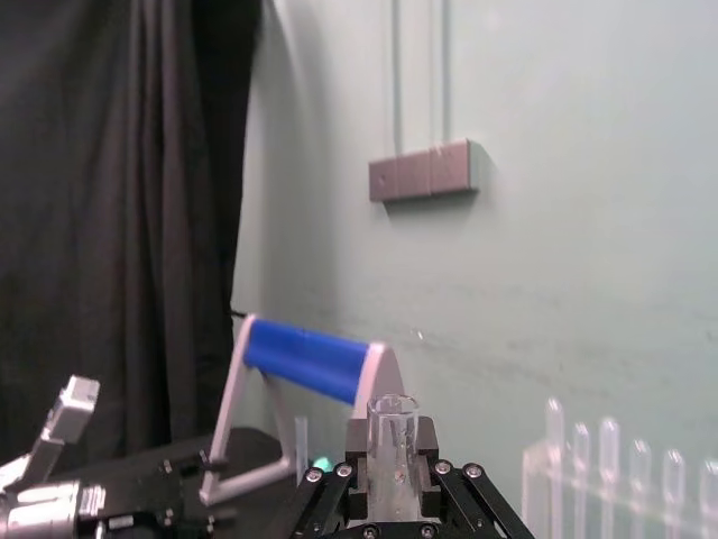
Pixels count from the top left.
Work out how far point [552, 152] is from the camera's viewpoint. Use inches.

28.0

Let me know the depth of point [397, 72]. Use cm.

95.2

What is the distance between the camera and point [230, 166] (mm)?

1279

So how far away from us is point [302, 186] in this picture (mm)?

1235

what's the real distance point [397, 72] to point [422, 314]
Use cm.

52.5

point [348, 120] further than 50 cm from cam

yes

